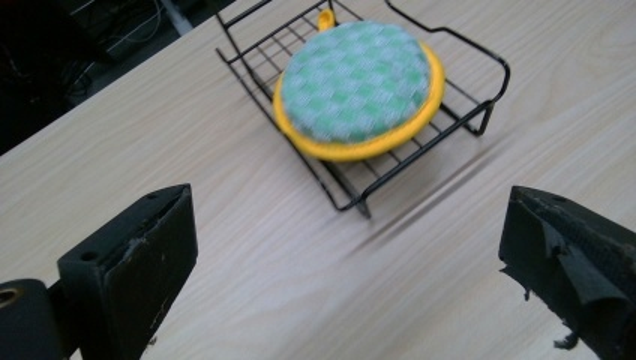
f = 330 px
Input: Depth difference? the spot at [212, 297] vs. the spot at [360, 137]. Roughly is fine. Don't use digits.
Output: four centimetres
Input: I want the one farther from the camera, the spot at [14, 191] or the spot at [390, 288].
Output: the spot at [14, 191]
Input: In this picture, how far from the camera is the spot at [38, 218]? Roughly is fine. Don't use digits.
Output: thirty-three centimetres
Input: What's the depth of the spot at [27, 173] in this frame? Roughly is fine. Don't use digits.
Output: thirty-six centimetres
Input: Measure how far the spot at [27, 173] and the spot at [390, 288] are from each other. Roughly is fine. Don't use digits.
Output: forty-one centimetres
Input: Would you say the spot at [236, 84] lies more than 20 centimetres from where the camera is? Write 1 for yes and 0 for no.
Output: 1
